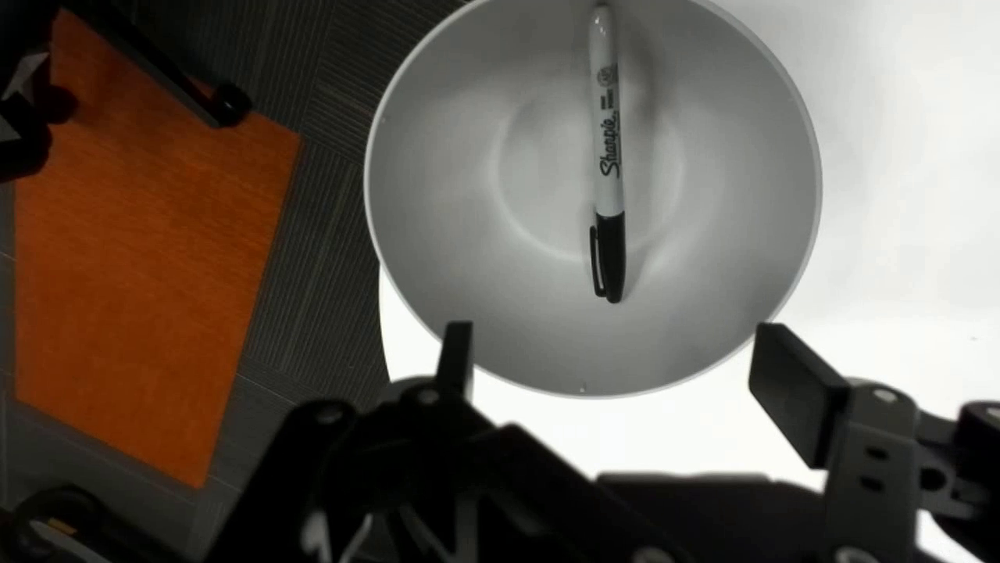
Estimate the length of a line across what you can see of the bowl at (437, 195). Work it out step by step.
Physical span ~ 16.9 cm
Edge pixels: (365, 198), (819, 198)
Span in pixels = 819 - 365 = 454 px
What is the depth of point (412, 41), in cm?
99.0
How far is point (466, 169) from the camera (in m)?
0.27
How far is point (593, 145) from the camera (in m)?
0.27
